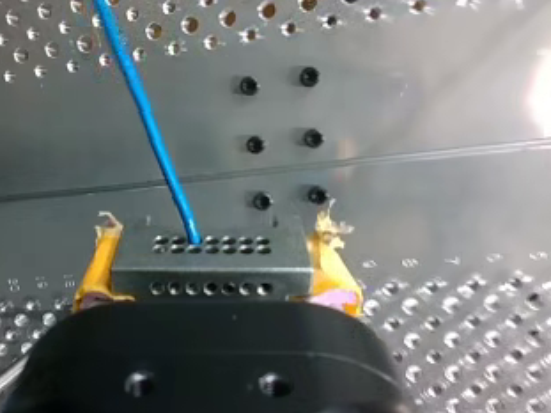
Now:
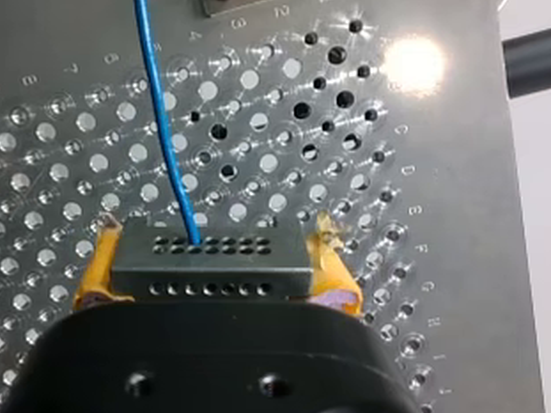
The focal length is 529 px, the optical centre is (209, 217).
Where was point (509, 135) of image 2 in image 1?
out of view
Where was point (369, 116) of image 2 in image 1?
out of view
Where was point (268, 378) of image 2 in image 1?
on the gripper
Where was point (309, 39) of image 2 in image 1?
out of view
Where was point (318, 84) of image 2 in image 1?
out of view
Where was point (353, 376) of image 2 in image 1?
on the gripper
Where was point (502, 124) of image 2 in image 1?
out of view
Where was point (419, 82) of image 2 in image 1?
out of view
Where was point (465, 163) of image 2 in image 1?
out of view
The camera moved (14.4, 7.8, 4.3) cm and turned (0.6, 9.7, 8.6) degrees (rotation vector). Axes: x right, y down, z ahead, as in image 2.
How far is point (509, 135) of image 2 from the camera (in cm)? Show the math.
Match in image 1: out of view, so can't triangulate
Estimated depth: about 24.8 cm
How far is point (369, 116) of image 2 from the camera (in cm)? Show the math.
Match in image 1: out of view, so can't triangulate
Estimated depth: about 25.1 cm
